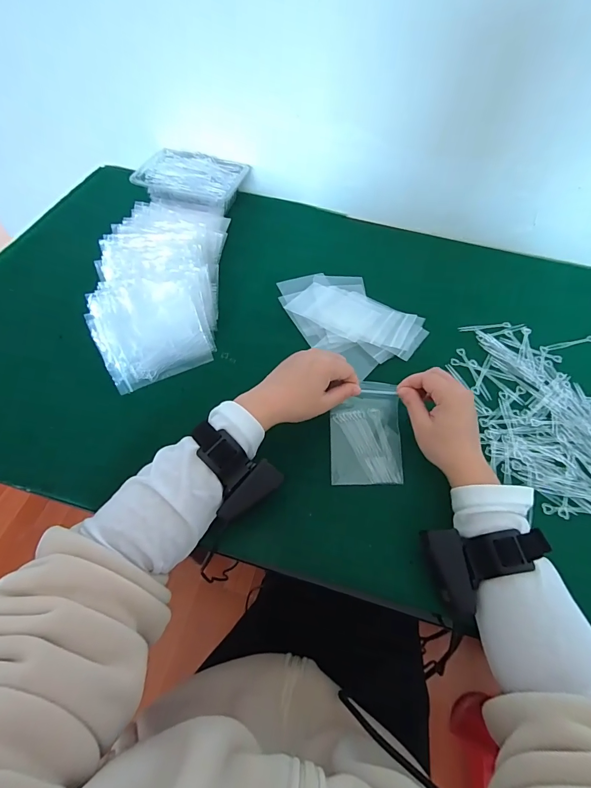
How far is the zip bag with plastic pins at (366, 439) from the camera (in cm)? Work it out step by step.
Opposite edges: (364, 381), (364, 485)
Actual size ≈ 11.9 cm
Size in pixels = 485 − 381 = 104 px
Focal length ≈ 360 px
Distance = focal length × actual size ÷ size in pixels = 360 × 11.9 ÷ 104 = 41.2 cm
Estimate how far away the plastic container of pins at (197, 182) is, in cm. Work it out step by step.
Opposite edges: (133, 172), (236, 193)
Actual size ≈ 18.5 cm
Size in pixels = √((236 − 133)² + (193 − 172)²) = 105 px
Distance = focal length × actual size ÷ size in pixels = 360 × 18.5 ÷ 105 = 63.4 cm
